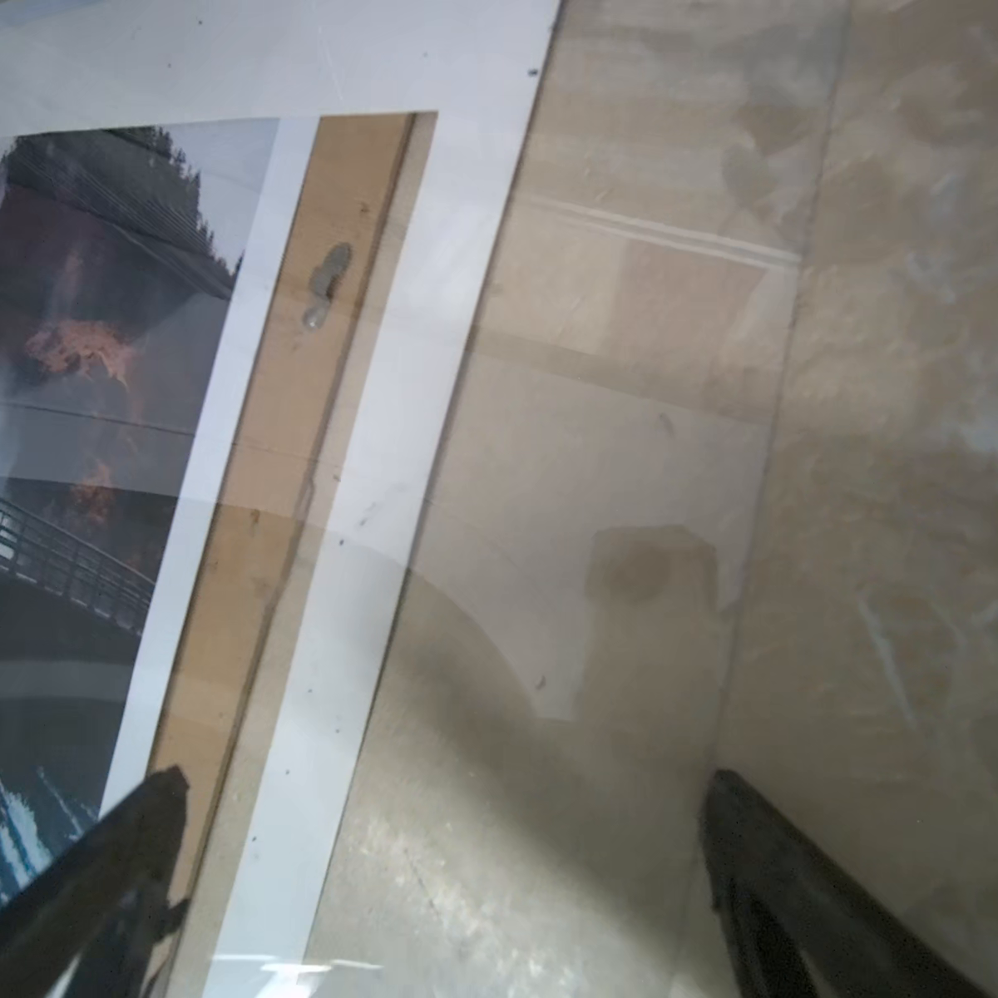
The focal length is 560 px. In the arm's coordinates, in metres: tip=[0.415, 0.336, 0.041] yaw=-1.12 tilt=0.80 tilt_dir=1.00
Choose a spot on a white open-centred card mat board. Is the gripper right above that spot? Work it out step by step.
White open-centred card mat board: at (71, 67)
Going straight down, the gripper lands at: (489, 775)
Gap right in the image ≈ -0.175 m
Gap up in the image ≈ 0.236 m
Image right, in the arm's axes = (cos(yaw), sin(yaw)) = (cos(-1.12), sin(-1.12)) = (0.436, -0.900)
Image up, in the arm's axes = (-sin(yaw), cos(yaw)) = (0.900, 0.436)
Move = gap right × image right + gap up × image up = -0.175 × (0.436, -0.900) + 0.236 × (0.900, 0.436) = (0.136, 0.260) m
Goal = tip + move = (0.415, 0.336) + (0.136, 0.260) = (0.551, 0.596) m
Distance to move = √(0.136² + 0.260²) = 0.293 m
Lined up (within 0.02 m)? 0.293 ≥ 0.02, so no
